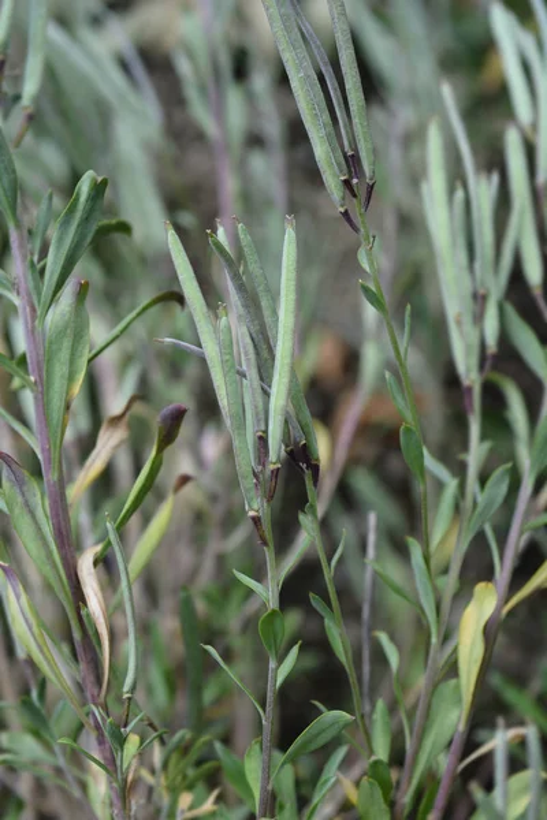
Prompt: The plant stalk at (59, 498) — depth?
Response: 10.0 in.

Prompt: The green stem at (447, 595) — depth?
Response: 11.0 in.

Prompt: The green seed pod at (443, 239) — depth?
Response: 12.0 in.

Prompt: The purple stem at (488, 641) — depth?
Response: 10.8 in.

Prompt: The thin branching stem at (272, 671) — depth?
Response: 9.4 in.

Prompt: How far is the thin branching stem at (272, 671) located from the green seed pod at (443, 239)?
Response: 4.5 in.

